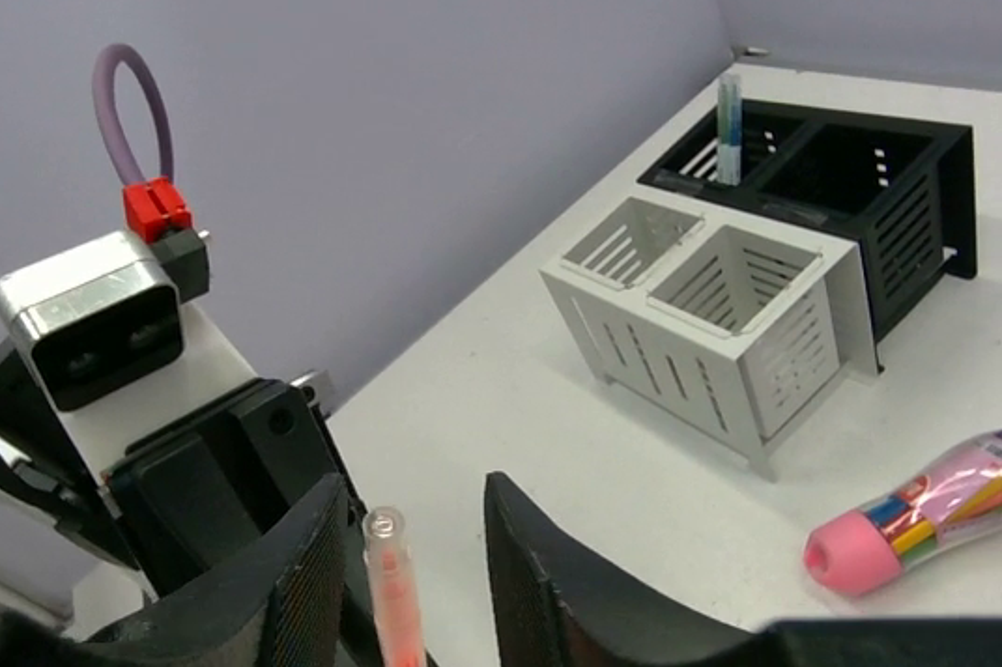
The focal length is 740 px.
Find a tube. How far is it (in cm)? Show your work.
Location: (954, 503)
Endpoints: (900, 488), (932, 556)
Size in pixels = sqrt((932 - 900)^2 + (556 - 488)^2) = 75 px
True size ≈ 3.9 cm
Distance from the camera = focal length * true size / size in pixels = 740 * 3.9 / 75 = 38.5 cm
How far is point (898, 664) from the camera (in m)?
0.033
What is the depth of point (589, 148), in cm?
86.8
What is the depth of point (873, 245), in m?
0.453
